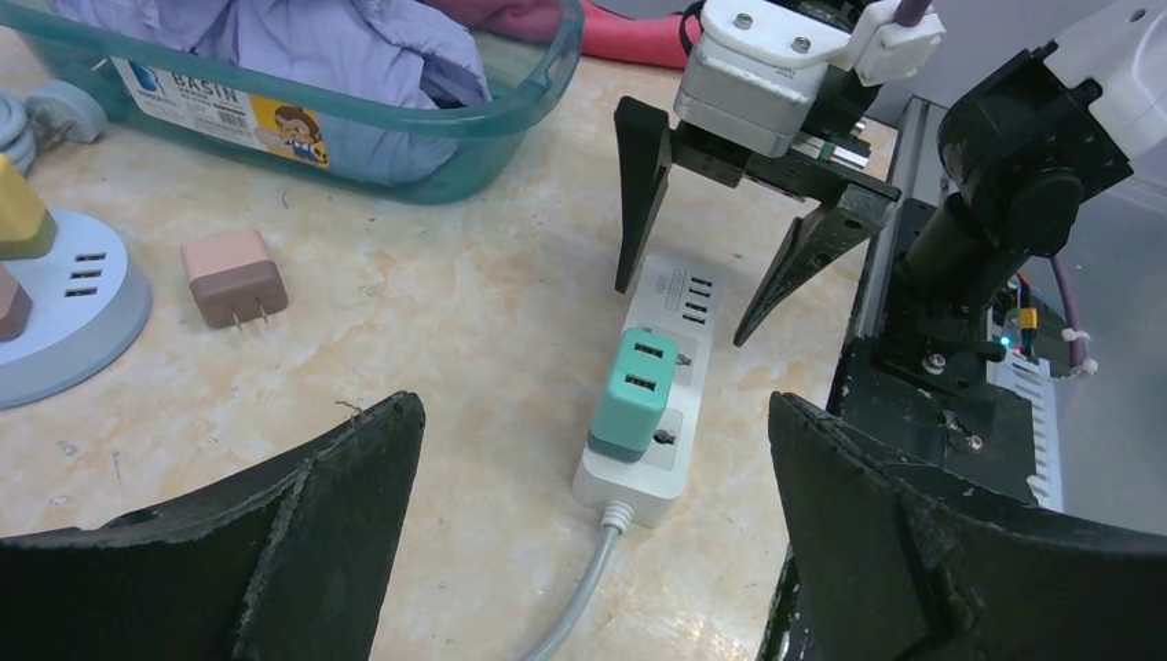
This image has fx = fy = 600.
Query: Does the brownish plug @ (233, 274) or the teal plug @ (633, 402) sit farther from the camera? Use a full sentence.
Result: For the brownish plug @ (233, 274) versus the teal plug @ (633, 402), the deeper object is the brownish plug.
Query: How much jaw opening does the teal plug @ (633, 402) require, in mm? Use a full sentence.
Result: The real-world width of the teal plug @ (633, 402) is close to 25 mm.
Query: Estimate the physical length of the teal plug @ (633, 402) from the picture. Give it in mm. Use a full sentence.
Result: Taking its longest dimension, the teal plug @ (633, 402) measures about 58 mm.
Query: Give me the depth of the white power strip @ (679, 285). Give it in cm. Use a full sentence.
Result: Seen from the camera, the white power strip @ (679, 285) lies at a depth of 34.8 cm.
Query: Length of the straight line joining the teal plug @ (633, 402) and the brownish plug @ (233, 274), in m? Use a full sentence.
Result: Measured point to point, the teal plug @ (633, 402) and the brownish plug @ (233, 274) are 0.220 m apart.
